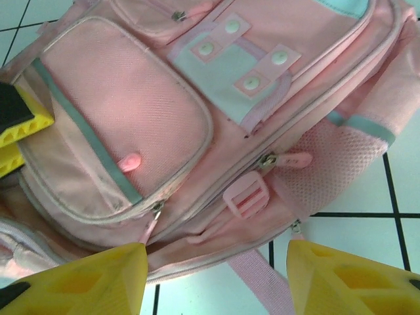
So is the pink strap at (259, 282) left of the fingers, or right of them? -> right
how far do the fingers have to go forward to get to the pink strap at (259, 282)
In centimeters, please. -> Looks like 7.7 centimetres.
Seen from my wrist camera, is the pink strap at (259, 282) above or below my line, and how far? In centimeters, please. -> I'd say 11.2 centimetres down.
